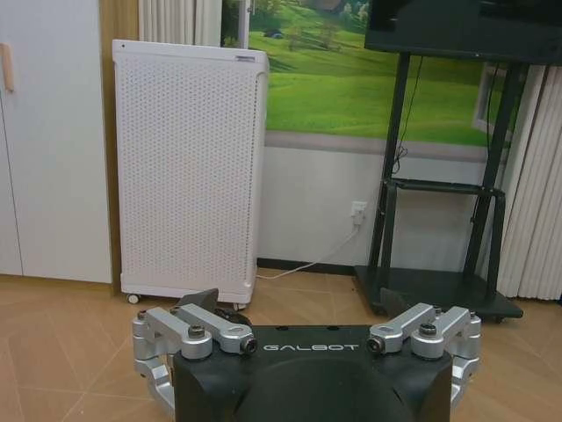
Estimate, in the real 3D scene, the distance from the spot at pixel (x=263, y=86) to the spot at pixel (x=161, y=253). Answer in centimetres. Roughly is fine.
I get 79 centimetres.

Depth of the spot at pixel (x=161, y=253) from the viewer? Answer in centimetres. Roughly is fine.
145 centimetres from the camera.

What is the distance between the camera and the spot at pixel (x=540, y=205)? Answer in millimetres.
I'd estimate 1708 millimetres.

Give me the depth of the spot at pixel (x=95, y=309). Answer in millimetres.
Approximately 1444 millimetres.

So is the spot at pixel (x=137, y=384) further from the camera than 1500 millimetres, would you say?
No.

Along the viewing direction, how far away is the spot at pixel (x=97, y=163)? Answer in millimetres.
1385 millimetres from the camera.

